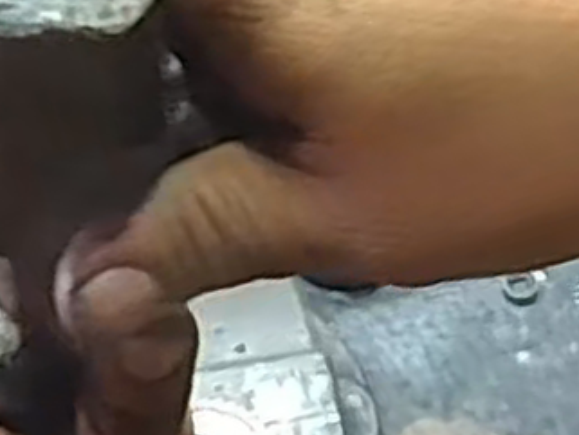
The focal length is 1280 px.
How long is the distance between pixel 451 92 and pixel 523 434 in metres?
0.610

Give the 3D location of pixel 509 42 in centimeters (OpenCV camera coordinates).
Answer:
(3.4, -2.7, 20.0)

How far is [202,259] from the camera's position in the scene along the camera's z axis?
9.09 inches

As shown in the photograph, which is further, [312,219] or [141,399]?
[141,399]

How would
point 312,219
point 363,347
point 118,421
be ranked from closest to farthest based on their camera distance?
point 312,219, point 118,421, point 363,347

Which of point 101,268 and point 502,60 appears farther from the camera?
point 101,268

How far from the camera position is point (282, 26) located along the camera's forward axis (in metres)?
0.207

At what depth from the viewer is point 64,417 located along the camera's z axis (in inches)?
11.87

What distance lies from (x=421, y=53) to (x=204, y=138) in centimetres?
5.1

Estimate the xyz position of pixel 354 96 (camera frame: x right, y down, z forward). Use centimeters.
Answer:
(1.0, -1.9, 20.6)

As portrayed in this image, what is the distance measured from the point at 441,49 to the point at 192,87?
52mm

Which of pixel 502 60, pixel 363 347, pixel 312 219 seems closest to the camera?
pixel 502 60

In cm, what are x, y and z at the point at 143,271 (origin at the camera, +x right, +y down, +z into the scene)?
(-2.6, 1.0, 23.4)

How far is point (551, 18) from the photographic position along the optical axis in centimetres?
19.8

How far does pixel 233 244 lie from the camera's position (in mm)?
228

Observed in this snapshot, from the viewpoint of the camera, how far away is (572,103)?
202mm

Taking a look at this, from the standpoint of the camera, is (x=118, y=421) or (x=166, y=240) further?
(x=118, y=421)

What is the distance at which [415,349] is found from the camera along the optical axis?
814 mm

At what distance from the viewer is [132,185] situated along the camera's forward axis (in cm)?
22.9

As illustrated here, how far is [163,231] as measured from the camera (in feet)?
0.754

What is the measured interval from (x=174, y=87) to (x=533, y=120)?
6.7cm

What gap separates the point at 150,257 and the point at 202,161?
0.019 m

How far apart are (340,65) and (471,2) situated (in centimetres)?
2.3
